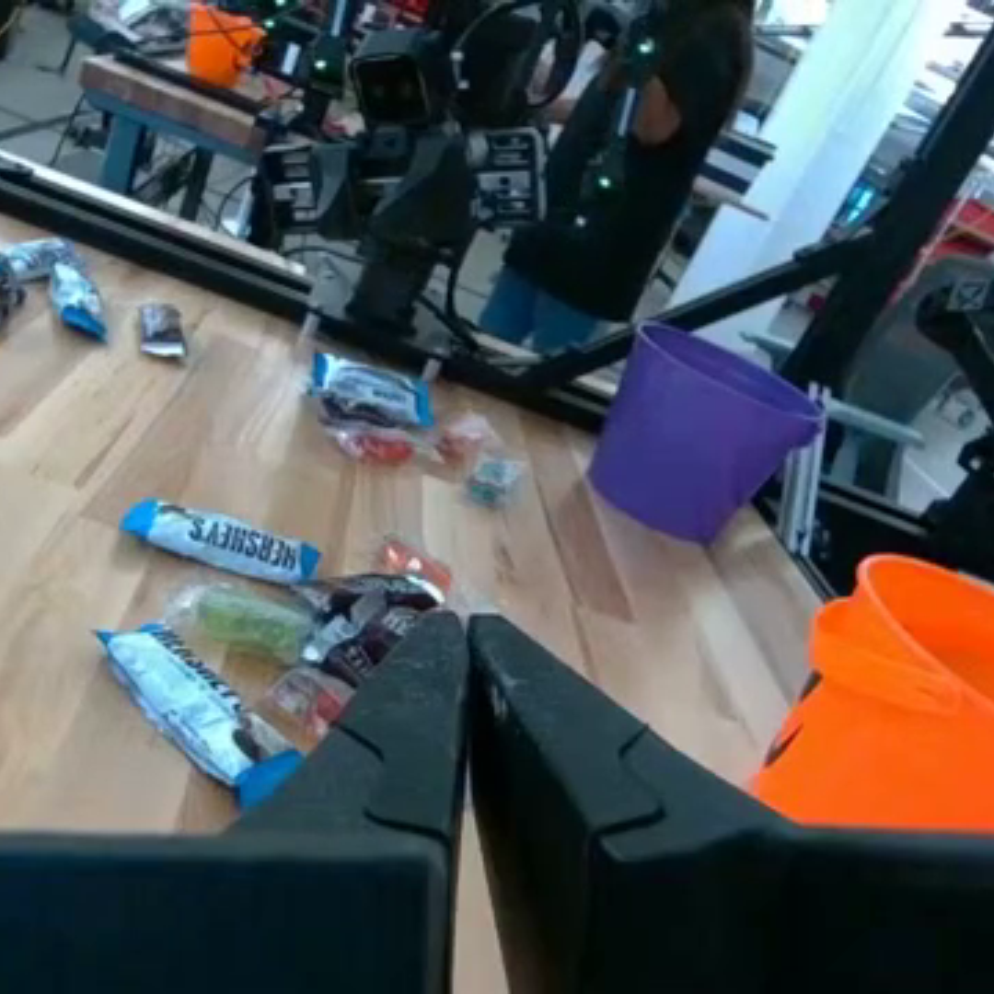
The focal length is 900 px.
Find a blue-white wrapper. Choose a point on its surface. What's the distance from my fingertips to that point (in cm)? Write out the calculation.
Where the fingertips would meet: at (473, 662), depth ≈ 11.0 cm
Blue-white wrapper: at (202, 537), depth ≈ 41.2 cm
Forward = object depth − fingertip depth = 41.2 − 11.0 = 30.2 cm
Right of the fingertips ≈ -9.6 cm
Down from the fingertips ≈ -0.5 cm
Straight-line distance = √(forward² + right² + down²) = √(30.2² + (-9.6)² + (-0.5)²) = 31.7 cm
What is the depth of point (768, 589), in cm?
63.9
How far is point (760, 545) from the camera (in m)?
0.71
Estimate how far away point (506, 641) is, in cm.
9.4
